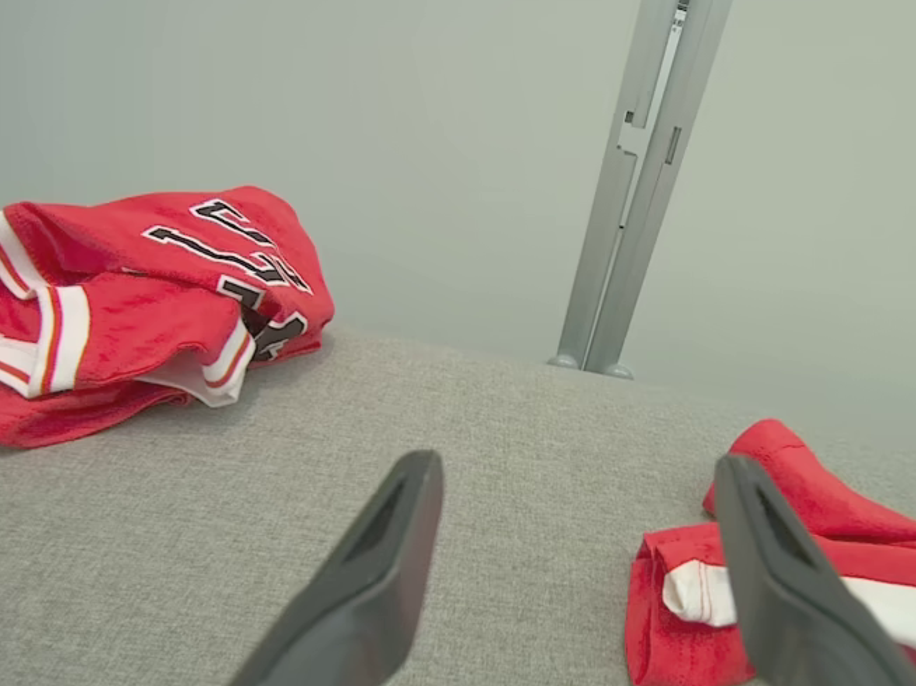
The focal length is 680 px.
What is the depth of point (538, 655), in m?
0.240
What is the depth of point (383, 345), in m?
0.436
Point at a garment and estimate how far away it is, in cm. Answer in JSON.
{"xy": [74, 315], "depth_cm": 28.9}
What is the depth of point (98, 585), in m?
0.226
